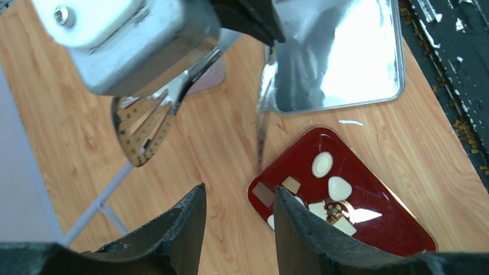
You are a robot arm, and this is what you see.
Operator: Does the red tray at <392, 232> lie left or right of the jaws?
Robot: right
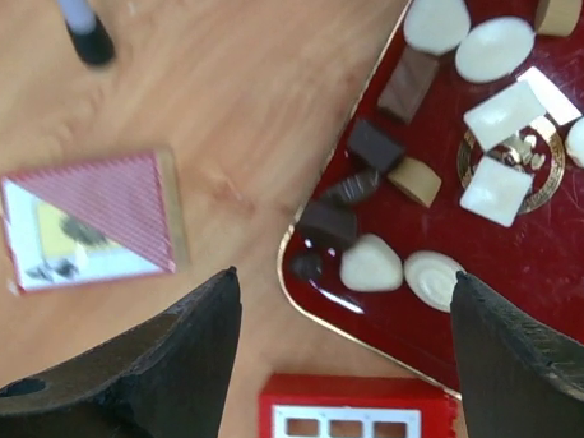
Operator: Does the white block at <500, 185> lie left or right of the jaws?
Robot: right
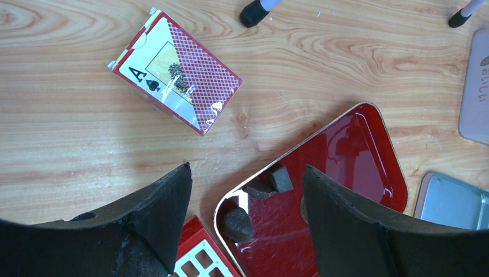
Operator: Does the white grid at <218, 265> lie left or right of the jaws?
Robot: left
